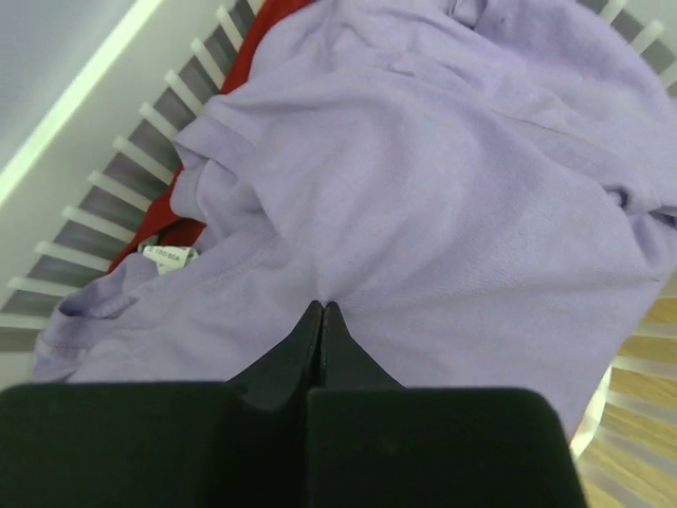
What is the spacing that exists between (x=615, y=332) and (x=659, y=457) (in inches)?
3.02

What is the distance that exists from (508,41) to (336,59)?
0.09 meters

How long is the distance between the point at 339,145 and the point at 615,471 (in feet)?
0.69

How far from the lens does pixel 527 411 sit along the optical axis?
32 mm

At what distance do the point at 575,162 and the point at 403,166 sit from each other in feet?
0.23

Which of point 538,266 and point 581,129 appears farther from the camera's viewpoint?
point 581,129

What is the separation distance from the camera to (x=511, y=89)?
18.4cm

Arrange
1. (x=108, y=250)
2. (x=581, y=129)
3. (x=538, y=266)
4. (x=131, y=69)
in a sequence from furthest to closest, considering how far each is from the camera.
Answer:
1. (x=108, y=250)
2. (x=131, y=69)
3. (x=581, y=129)
4. (x=538, y=266)

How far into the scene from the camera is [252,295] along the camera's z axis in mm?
187

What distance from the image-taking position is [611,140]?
0.17 metres

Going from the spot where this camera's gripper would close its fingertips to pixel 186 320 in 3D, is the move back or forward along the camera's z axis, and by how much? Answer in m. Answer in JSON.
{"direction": "forward", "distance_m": 0.051}

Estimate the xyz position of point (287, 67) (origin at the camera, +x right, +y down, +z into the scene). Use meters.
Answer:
(-0.027, -0.097, 0.209)

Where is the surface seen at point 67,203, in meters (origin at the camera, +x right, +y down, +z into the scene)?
(-0.139, -0.028, 0.208)

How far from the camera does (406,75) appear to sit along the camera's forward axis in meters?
0.19

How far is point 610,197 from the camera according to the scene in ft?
0.53

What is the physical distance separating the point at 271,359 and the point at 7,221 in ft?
0.56

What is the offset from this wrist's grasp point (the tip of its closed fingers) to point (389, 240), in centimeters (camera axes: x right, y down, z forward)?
(2.5, -2.6, 0.8)

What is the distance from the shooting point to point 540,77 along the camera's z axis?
194mm

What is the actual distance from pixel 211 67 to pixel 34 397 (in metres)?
0.24

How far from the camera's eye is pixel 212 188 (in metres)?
0.21

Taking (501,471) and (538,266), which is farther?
(538,266)

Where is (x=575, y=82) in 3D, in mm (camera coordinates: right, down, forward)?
(108, -82, 189)

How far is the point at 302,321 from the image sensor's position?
0.403 ft

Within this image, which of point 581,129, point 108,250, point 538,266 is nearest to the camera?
point 538,266

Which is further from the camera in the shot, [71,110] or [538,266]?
[71,110]

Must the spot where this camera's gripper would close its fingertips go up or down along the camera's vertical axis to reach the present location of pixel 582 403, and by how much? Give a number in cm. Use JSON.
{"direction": "down", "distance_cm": 4.0}

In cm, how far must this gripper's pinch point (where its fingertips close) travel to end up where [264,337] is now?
4.5
